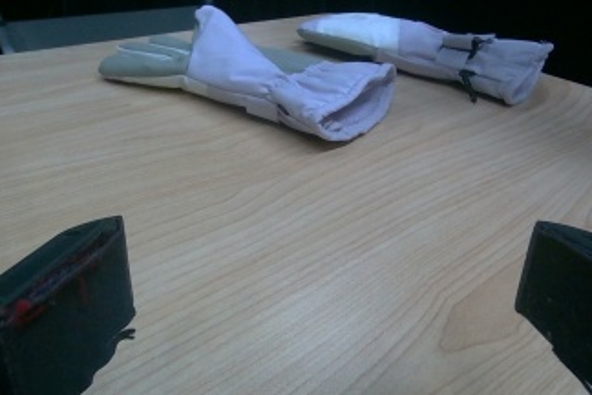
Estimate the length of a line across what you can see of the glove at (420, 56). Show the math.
Actual size ≈ 23.0 cm
Opposite edges: (303, 37), (537, 76)
Size in the image = √((537 − 303)² + (76 − 37)²) = 237 px
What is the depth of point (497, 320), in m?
0.160
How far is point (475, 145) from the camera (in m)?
0.281
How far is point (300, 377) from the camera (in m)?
0.138
